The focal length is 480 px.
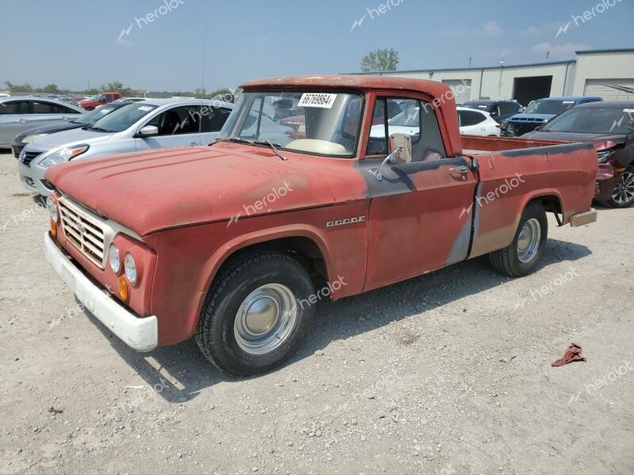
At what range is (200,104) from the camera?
7895mm

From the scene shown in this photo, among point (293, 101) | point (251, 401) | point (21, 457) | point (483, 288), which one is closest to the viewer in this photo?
point (21, 457)

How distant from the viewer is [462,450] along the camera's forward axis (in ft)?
8.89

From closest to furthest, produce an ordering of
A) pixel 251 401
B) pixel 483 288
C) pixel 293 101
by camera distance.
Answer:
1. pixel 251 401
2. pixel 293 101
3. pixel 483 288

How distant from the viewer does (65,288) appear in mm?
4504

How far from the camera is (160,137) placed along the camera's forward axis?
295 inches

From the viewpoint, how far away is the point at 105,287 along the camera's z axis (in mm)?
3057

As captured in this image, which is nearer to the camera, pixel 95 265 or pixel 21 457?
pixel 21 457

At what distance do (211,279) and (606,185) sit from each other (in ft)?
26.1

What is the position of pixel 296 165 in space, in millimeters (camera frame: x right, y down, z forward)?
(-144, -510, 3434)

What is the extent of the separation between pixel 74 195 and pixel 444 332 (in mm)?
2999

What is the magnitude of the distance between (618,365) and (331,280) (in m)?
2.25

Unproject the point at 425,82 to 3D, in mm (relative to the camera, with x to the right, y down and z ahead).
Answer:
(905, -1296, 4039)

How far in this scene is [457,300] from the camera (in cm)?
464

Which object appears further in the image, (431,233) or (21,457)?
(431,233)

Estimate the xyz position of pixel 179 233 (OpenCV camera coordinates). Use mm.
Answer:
(-758, -24, 2662)

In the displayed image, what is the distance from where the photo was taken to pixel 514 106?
18.1 meters

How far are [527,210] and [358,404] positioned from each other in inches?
119

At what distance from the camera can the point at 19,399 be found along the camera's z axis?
2.97m

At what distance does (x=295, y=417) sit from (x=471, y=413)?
1.10 m

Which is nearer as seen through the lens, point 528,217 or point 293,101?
point 293,101

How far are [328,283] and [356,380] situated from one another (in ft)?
2.27

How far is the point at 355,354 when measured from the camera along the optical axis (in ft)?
11.9
